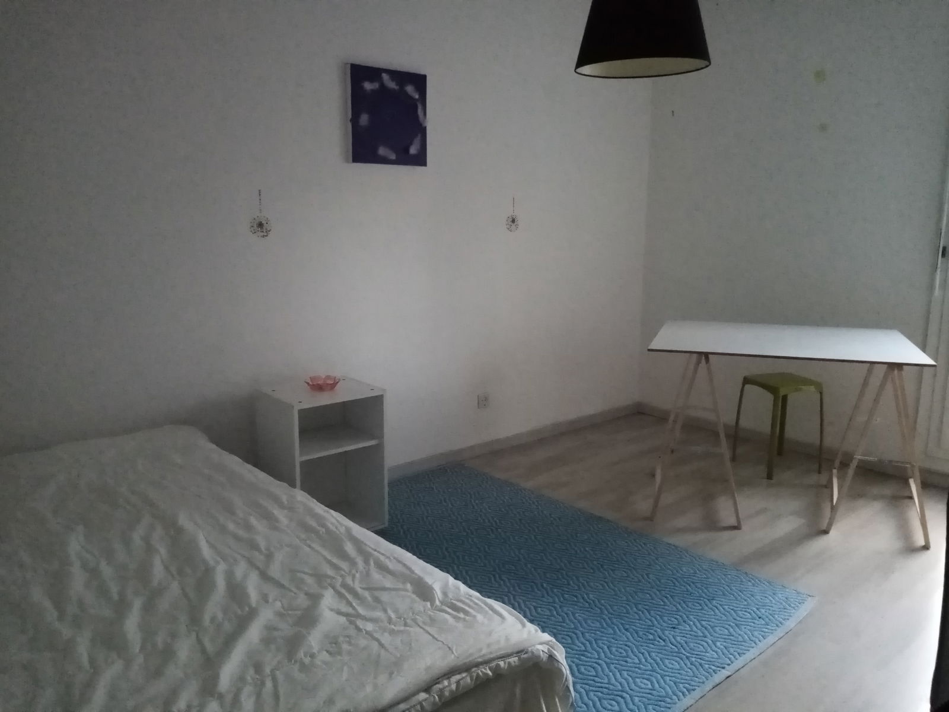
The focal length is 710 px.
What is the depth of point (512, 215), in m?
3.73
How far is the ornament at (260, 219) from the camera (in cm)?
285.1
